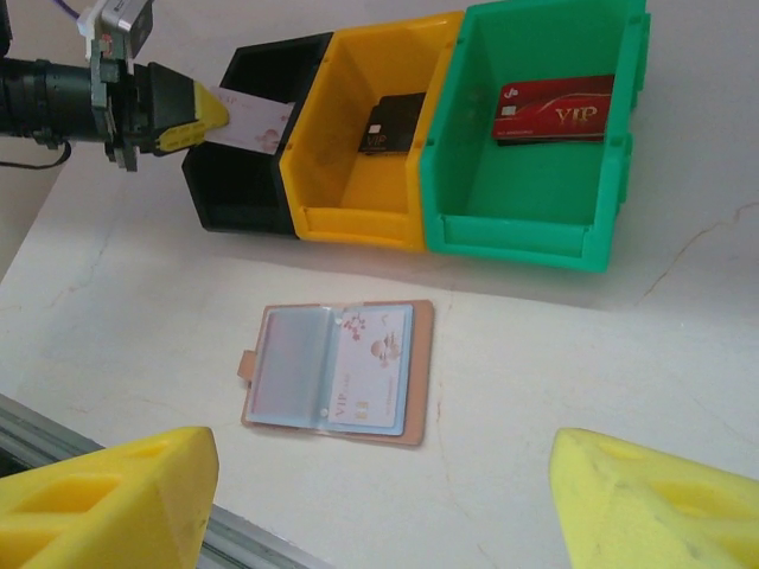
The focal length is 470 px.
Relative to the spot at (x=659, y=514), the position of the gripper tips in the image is higher.
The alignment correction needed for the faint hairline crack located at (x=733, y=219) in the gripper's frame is 8.6 inches right and 0.8 inches down.
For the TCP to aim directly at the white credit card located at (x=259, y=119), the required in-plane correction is 4.4 inches left and 0.7 inches up.
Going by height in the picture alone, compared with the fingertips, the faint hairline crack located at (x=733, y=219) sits higher.
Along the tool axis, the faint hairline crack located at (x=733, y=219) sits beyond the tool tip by 8.2 inches.
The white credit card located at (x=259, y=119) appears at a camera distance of 16.6 inches.
